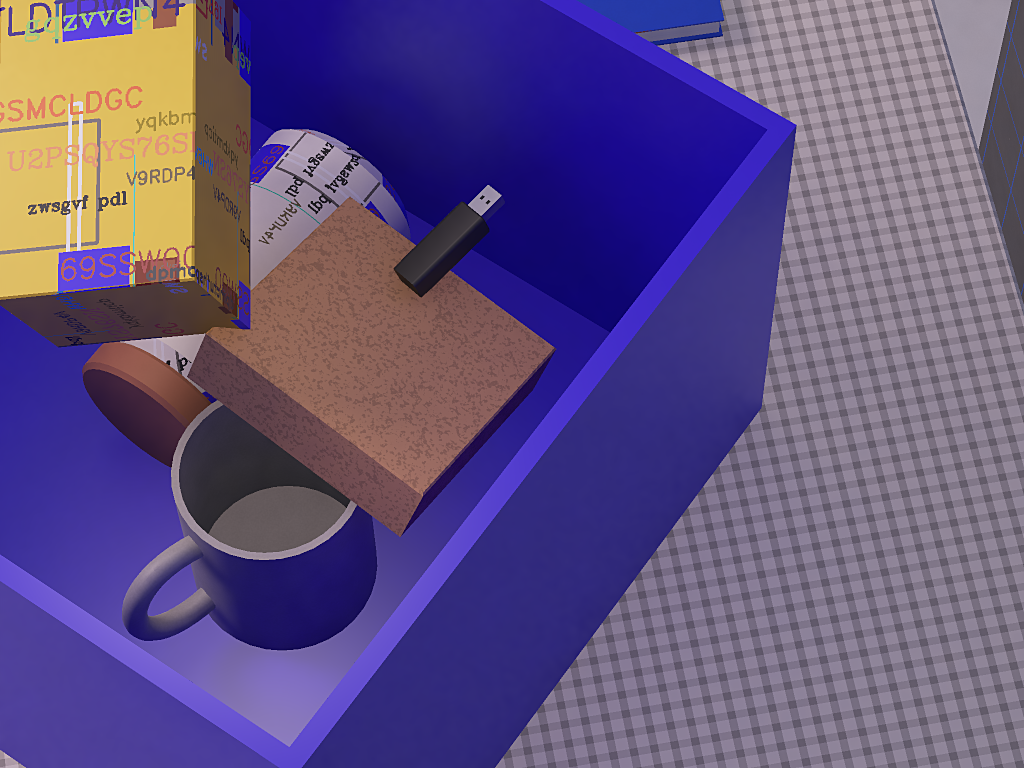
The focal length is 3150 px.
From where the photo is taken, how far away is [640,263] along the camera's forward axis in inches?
49.84

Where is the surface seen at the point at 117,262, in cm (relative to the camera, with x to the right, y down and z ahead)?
(-14.2, -4.4, 113.7)

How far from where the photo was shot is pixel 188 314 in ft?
3.83

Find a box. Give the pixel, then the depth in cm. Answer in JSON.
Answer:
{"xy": [371, 367], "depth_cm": 119.8}

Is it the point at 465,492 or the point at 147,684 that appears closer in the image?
the point at 147,684

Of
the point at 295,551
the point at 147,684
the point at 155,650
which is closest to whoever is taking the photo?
the point at 147,684

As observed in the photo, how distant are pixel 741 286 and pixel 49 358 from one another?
321mm

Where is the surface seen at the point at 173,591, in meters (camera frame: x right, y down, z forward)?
(-0.138, 0.084, 1.280)

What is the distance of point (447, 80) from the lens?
4.083 feet

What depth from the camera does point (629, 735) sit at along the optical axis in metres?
1.25

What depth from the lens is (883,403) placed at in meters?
1.32

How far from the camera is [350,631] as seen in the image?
1.27 meters

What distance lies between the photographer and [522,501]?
107.3 cm

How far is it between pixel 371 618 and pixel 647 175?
0.711ft

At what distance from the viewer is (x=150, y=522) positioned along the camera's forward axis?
1.29m

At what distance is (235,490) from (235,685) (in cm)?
8.1

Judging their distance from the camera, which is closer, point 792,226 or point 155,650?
point 155,650

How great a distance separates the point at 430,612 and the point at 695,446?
233 mm

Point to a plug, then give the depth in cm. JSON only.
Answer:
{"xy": [448, 242], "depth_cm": 121.9}
